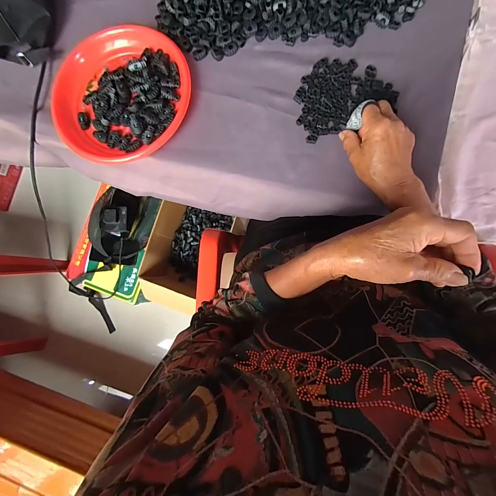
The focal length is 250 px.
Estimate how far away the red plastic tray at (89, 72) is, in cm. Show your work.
Edges: (51, 94), (191, 94)
Physical span: about 21.6 cm
Span in the image = 191 - 51 = 140 px
Depth = focal length * physical span / span in the image = 250 * 21.6 / 140 = 38.6 cm
